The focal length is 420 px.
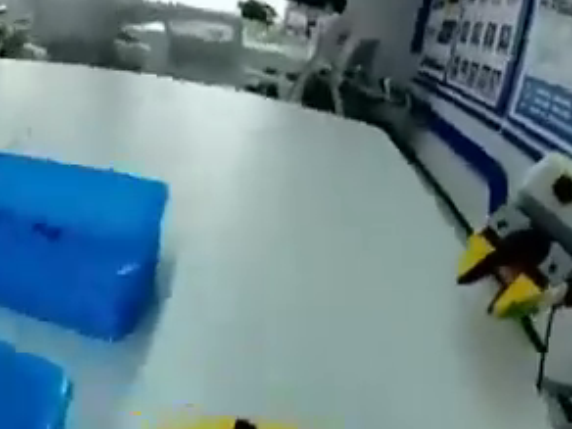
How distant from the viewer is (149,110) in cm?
63.2

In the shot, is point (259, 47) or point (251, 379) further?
point (259, 47)

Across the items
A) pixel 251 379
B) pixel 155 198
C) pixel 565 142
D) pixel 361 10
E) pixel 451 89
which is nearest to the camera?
pixel 251 379

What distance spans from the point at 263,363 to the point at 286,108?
712mm

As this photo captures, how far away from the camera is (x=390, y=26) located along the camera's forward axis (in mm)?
4010

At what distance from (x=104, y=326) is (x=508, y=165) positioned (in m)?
2.363

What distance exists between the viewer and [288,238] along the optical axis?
383 mm

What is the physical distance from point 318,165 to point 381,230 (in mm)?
166

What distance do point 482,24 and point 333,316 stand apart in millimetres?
3009

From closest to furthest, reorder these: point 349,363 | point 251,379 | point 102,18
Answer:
point 251,379 < point 349,363 < point 102,18

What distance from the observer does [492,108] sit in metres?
2.337

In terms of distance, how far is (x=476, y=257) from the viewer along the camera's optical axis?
326 mm

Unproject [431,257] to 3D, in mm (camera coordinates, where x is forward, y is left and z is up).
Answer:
(429, -160, -45)

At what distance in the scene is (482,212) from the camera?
229.7cm

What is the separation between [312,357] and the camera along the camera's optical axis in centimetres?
25.6

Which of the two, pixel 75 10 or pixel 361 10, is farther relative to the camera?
pixel 361 10

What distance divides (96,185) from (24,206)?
70 millimetres

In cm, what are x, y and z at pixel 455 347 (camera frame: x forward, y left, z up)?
(30.1, -13.9, -10.4)

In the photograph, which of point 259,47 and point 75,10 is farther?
point 259,47

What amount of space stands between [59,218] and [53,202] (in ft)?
0.045

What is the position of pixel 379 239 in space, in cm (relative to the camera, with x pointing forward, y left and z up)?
(43.0, -9.9, -2.6)

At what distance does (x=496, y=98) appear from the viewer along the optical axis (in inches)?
90.55

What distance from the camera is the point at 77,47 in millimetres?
1750
